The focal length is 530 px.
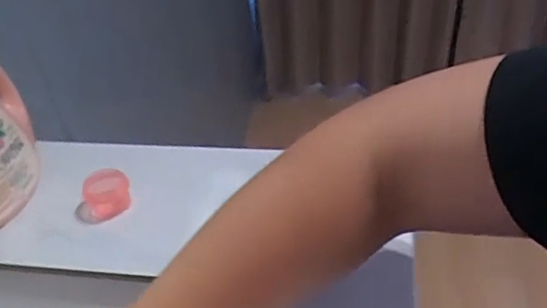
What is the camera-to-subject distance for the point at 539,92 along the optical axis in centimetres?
31.7

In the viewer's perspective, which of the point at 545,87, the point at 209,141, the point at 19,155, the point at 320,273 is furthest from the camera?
the point at 209,141

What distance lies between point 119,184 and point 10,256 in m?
0.113

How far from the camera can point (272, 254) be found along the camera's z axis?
33.7cm

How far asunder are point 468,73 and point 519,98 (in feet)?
0.108

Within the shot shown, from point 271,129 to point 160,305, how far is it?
0.666 metres

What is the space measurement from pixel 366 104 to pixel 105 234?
27.4 cm

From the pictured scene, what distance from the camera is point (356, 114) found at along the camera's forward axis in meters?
0.347

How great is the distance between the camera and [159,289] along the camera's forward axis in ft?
1.141

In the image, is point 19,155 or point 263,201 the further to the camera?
point 19,155

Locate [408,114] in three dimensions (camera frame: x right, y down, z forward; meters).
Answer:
(0.084, -0.025, 0.336)

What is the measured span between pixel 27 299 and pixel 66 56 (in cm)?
24.9

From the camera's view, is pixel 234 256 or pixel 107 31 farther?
pixel 107 31

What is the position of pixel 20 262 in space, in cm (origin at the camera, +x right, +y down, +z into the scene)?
(-22.2, 9.6, 45.8)

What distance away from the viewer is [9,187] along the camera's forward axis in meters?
0.496

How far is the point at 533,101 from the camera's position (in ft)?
1.057

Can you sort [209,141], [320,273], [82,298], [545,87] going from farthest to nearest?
[209,141], [82,298], [320,273], [545,87]

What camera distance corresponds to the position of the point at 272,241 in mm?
334

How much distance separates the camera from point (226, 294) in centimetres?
34.0

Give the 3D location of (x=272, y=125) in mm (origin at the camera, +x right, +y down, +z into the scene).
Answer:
(-2, -51, 978)

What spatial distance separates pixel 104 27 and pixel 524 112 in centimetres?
36.2

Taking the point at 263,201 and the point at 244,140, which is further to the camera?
the point at 244,140

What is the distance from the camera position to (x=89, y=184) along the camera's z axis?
49.5cm
